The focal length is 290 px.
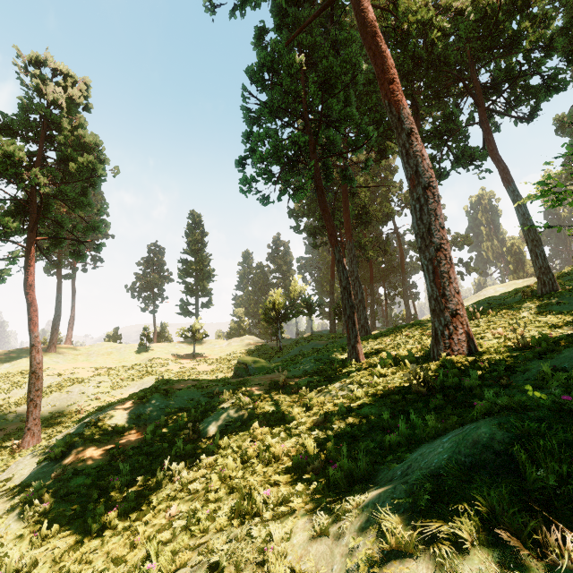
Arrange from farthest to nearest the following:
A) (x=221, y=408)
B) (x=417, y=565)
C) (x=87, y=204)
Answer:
1. (x=87, y=204)
2. (x=221, y=408)
3. (x=417, y=565)

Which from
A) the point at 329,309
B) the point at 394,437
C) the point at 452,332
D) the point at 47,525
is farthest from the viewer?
the point at 329,309

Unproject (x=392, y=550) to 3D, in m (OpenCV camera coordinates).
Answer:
(0.93, 2.30, 2.50)

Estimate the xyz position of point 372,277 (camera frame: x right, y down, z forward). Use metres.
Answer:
(13.86, -1.38, 46.44)

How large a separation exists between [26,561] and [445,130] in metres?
30.9

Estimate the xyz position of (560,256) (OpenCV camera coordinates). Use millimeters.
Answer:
(75122, -8238, 78688)

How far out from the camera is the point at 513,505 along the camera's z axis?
229cm

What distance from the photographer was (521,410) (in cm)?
330

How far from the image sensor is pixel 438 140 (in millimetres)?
22312

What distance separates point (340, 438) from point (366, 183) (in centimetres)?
4725

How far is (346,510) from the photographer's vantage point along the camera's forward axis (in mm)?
3312

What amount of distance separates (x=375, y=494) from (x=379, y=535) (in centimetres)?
57

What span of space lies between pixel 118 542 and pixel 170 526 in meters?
1.15

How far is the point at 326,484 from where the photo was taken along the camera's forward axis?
4.48m

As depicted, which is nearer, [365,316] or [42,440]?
[42,440]

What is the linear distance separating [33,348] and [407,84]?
31526 mm

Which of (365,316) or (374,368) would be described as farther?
(365,316)

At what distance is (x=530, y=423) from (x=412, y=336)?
13631 millimetres

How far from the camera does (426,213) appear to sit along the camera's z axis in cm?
1102

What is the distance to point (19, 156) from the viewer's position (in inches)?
571

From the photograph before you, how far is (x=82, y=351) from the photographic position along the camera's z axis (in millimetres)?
39438

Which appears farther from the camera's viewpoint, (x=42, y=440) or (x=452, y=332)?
(x=42, y=440)

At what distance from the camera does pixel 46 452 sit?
11117 millimetres
